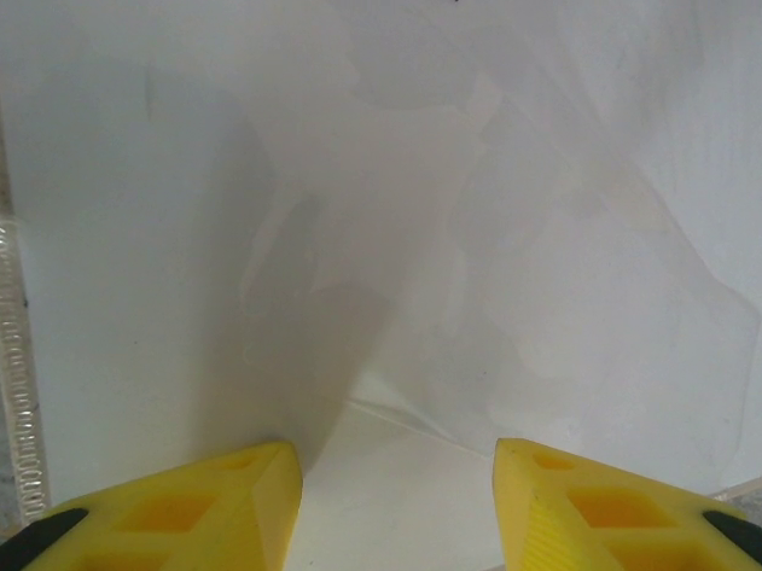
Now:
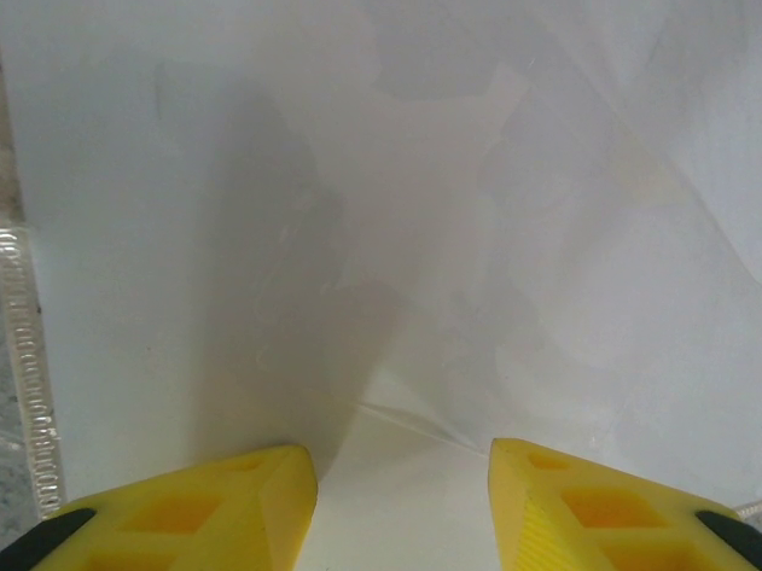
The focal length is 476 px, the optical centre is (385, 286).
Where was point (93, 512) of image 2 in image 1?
on the gripper
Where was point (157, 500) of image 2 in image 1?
on the gripper
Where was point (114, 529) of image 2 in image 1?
on the gripper
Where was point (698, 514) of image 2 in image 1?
on the gripper
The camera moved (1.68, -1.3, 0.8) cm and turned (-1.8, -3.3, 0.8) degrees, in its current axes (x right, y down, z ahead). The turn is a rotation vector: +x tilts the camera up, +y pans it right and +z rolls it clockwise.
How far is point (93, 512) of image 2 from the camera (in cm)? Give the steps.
Match in image 1: it moves with the camera, so can't triangulate
Depth by eye: about 6.3 cm
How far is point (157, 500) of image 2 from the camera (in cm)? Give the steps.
Match in image 1: it moves with the camera, so can't triangulate
Depth by eye: about 6.8 cm
